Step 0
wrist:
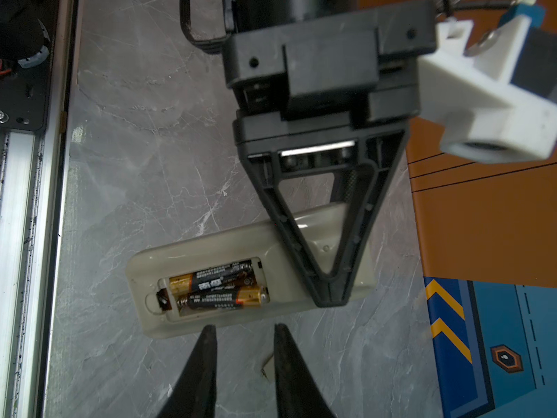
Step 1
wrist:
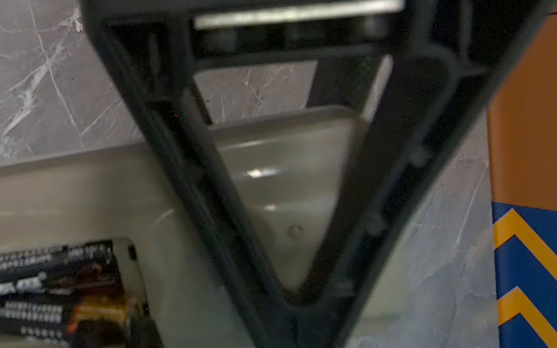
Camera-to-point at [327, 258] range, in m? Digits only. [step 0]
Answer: 0.118
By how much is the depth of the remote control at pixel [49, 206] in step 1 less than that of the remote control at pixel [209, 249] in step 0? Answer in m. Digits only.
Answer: 0.023
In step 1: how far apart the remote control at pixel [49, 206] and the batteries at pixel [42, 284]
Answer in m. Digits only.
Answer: 0.017
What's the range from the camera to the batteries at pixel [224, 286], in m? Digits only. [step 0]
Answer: 0.122
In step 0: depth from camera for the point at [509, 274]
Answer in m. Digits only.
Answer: 0.529
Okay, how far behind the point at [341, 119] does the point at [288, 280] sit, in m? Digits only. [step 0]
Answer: 0.031
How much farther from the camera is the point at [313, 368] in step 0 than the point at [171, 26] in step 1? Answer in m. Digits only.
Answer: 0.338
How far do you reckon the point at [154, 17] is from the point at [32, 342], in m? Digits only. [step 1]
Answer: 0.083
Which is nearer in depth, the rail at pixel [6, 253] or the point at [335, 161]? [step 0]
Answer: point at [335, 161]
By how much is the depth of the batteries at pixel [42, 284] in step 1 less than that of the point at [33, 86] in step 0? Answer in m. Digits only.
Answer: 0.131
